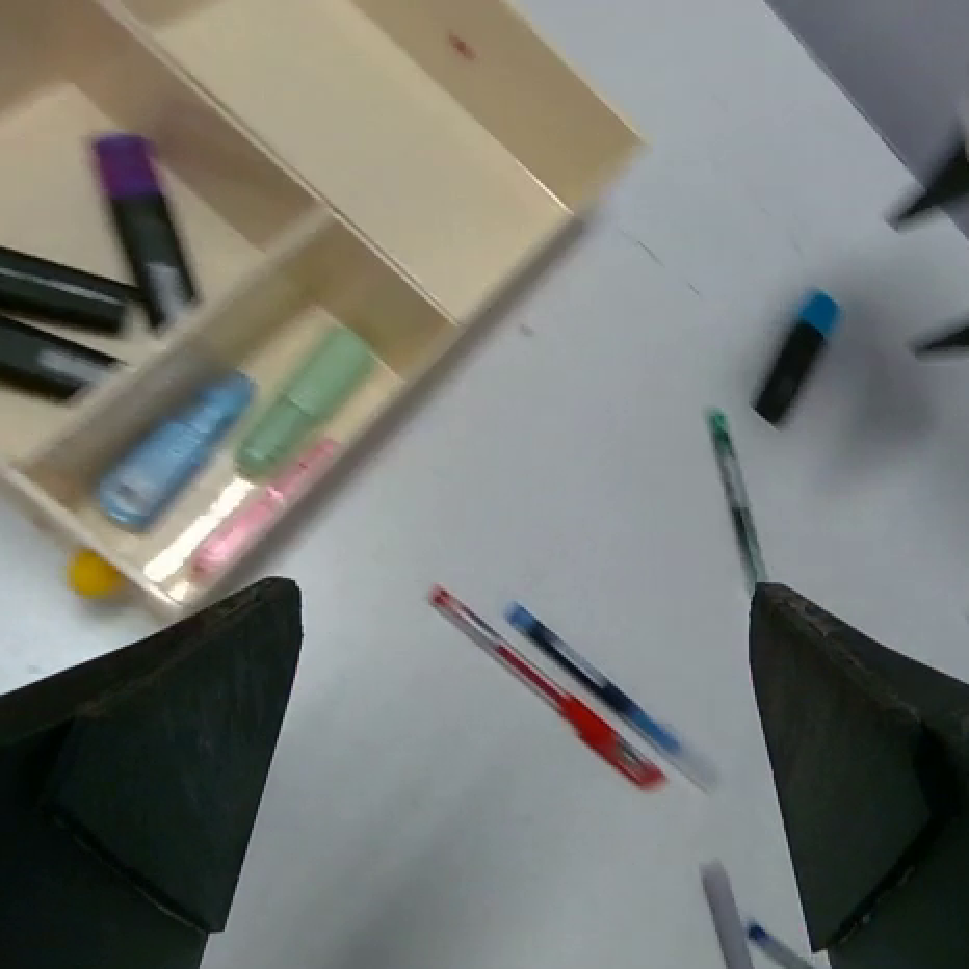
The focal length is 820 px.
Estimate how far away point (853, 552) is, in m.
0.513
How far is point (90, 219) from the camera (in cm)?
37.2
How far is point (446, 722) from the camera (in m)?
0.380
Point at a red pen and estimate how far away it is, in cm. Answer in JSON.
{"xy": [591, 726], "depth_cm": 40.2}
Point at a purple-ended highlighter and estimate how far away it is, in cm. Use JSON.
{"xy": [123, 156], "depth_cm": 36.6}
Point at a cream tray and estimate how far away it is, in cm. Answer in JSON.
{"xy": [373, 161], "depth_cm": 44.4}
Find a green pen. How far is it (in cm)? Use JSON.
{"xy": [342, 362], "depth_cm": 38.8}
